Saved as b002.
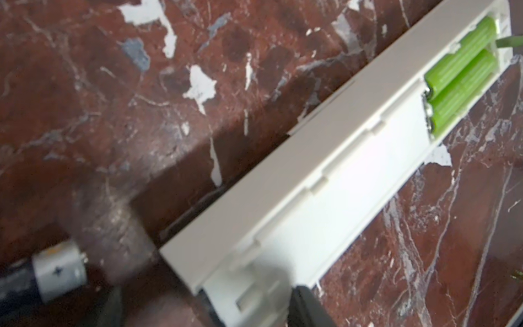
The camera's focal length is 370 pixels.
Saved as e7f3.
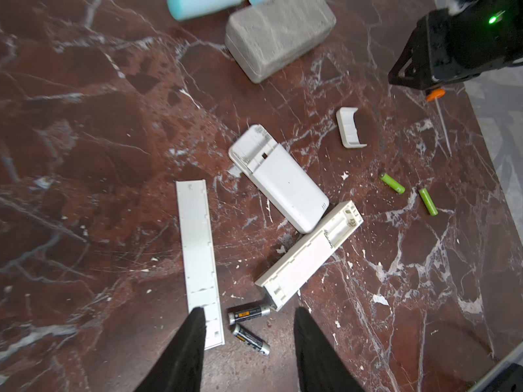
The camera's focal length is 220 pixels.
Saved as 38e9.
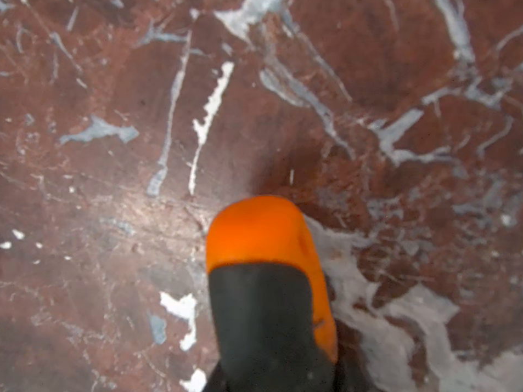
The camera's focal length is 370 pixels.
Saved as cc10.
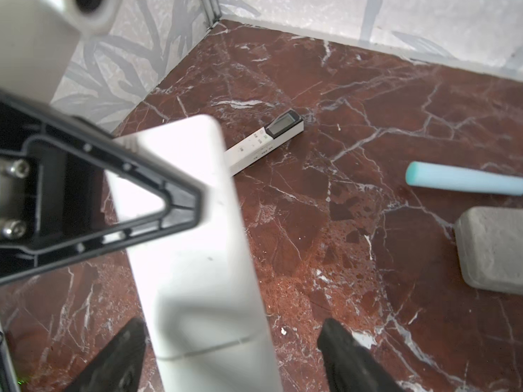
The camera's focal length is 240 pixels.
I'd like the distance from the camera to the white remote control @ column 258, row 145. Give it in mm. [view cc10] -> 356
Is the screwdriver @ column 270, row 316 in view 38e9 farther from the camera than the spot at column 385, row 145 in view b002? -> No.
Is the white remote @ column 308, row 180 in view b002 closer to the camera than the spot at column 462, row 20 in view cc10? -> Yes.
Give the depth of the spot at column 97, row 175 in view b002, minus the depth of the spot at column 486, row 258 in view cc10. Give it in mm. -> -156
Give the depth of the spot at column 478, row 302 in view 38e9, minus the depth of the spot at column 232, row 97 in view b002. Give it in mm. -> -21
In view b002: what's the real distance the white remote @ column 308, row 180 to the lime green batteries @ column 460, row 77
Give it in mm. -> 76
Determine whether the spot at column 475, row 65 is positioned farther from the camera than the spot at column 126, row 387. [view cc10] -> Yes.
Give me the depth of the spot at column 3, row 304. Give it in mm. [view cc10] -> 344
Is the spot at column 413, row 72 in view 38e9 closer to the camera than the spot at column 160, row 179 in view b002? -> Yes.
